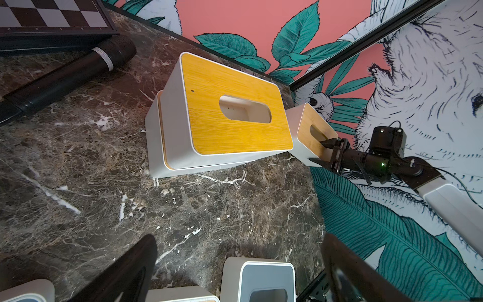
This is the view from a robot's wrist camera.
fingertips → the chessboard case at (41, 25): 39.7 cm
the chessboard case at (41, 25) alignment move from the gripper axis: 29.2 cm left, 12.5 cm up
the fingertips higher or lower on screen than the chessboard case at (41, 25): lower
